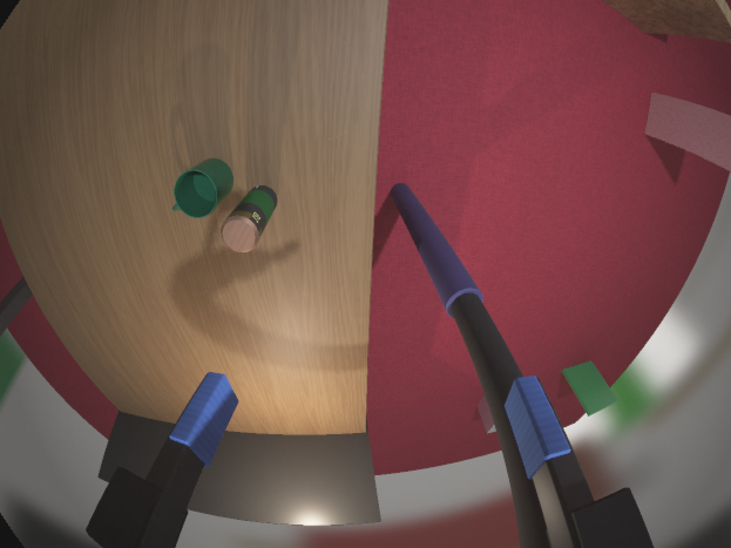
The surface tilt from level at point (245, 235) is 0 degrees.
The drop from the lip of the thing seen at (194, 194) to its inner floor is 0.066 meters.
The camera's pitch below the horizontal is 55 degrees.
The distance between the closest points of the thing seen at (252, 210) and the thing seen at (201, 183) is 0.031 meters.
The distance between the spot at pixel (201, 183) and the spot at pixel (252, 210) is 0.157 meters.
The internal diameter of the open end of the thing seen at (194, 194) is 0.072 meters.
